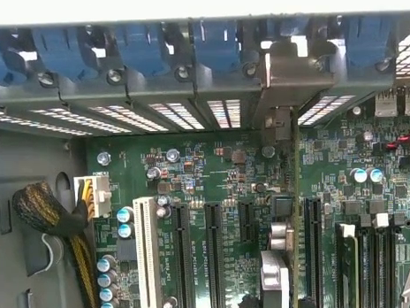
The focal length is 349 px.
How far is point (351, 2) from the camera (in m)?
0.064
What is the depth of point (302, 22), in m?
0.097
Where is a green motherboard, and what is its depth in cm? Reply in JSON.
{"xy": [233, 166], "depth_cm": 21.6}
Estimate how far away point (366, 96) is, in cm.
12.8
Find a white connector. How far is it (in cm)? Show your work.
Position in the image: (147, 270)
Endpoints: (138, 270), (158, 268)
Size in the image = √((158 − 138)² + (270 − 268)²) = 20 px
True size ≈ 1.2 cm
Distance = focal length × true size / size in the image = 349 × 1.2 / 20 = 20.9 cm
